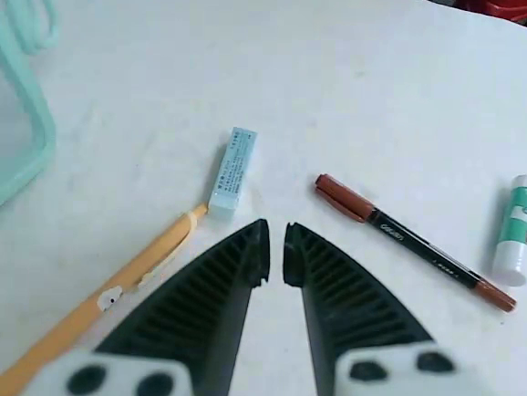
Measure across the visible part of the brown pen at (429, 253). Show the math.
True size ≈ 14.3 cm
Endpoints: (315, 181), (514, 307)
Size in the image = sqrt((514 - 315)^2 + (307 - 181)^2) = 236 px
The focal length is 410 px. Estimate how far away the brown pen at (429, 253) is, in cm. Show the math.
Depth = focal length * true size / size in the image = 410 * 14.3 / 236 = 24.8 cm
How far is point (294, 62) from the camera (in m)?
0.342
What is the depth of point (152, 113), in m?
0.290
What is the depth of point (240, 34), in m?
0.349
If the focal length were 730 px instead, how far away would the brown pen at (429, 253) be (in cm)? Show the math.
Depth = focal length * true size / size in the image = 730 * 14.3 / 236 = 44.2 cm
